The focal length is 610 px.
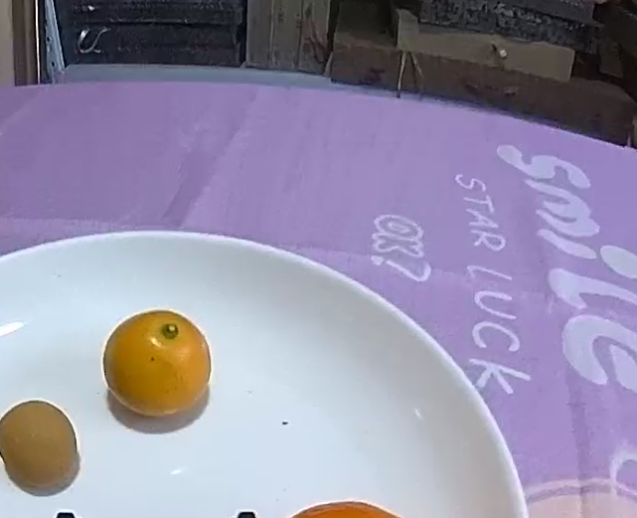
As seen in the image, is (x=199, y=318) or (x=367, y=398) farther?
(x=199, y=318)

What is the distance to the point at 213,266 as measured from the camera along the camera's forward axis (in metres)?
0.248

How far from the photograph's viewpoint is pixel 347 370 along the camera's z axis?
22.3cm

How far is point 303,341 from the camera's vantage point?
23.3 cm

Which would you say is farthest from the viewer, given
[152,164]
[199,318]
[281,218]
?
[152,164]

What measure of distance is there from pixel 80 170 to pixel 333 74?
0.867 m

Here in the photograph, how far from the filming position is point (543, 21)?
3.501 ft

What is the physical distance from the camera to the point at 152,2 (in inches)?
44.41

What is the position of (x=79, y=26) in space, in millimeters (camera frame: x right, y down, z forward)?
(-463, -511, 1158)

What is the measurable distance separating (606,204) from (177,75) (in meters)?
0.958

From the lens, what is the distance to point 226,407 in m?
0.218

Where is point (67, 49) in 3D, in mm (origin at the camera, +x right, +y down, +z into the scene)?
(-506, -474, 1189)

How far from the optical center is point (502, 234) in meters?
0.354

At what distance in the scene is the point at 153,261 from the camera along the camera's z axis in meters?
0.248

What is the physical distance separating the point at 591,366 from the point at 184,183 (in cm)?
25.2

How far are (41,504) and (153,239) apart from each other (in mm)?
119

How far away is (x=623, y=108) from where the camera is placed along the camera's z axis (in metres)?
1.121

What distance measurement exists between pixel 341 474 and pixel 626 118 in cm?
118.9

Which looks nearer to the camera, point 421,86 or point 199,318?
point 199,318

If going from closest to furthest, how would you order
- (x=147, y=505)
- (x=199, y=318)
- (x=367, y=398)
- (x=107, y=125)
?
(x=147, y=505), (x=367, y=398), (x=199, y=318), (x=107, y=125)

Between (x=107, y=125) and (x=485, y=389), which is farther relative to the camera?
(x=107, y=125)

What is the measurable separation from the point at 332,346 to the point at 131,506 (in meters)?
0.094

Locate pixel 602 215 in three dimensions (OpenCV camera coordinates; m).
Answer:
(0.201, -0.038, 0.396)
